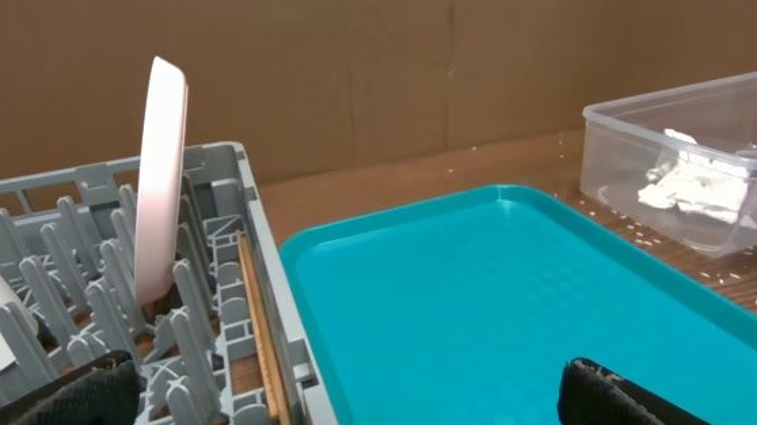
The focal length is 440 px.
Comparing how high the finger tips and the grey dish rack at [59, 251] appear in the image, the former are lower.
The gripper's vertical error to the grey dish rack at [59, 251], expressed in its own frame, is 10.8 cm down.
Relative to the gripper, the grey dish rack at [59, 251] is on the left.
